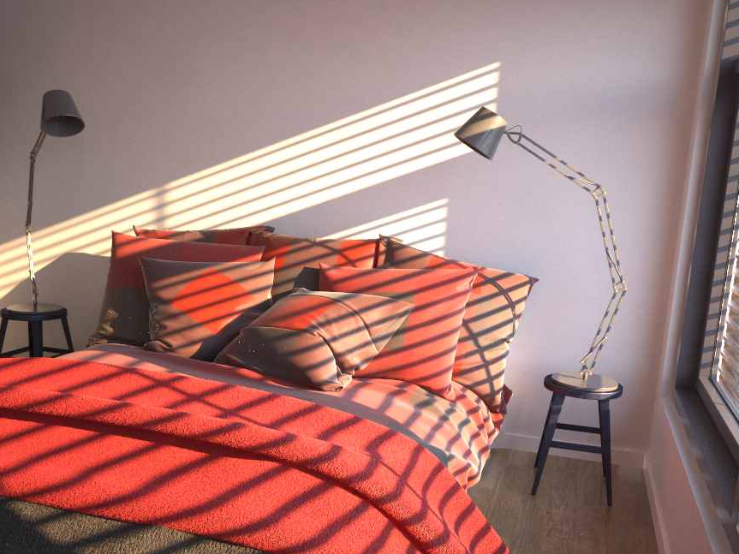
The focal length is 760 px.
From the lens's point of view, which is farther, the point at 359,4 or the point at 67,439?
the point at 359,4

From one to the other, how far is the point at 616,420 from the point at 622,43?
175 cm

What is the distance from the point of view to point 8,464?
6.41ft

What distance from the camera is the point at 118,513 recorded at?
180 cm

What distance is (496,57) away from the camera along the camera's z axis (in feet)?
11.9

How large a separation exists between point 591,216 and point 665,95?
2.01ft

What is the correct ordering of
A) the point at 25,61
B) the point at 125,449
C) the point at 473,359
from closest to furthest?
the point at 125,449
the point at 473,359
the point at 25,61

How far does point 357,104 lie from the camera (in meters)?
3.82

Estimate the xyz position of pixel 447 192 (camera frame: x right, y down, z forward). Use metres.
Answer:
(0.38, -0.41, 3.74)

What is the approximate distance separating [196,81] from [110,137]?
23.7 inches

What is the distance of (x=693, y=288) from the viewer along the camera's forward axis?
10.6 ft

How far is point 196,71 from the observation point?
4.04 metres

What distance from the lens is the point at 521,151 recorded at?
11.9ft

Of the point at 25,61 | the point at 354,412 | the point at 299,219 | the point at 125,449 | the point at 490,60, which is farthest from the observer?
the point at 25,61

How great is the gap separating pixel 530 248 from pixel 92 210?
7.96 ft

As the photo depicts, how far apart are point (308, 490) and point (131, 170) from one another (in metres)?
2.84

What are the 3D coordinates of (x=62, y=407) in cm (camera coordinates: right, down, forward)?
(-84, 36, 208)

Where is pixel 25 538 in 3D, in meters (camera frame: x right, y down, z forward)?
(-0.84, 0.64, 1.82)

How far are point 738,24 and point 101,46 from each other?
312cm

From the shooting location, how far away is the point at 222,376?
9.54 feet

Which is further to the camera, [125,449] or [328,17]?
[328,17]

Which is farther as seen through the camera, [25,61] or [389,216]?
[25,61]

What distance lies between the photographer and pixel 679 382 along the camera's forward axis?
329 cm
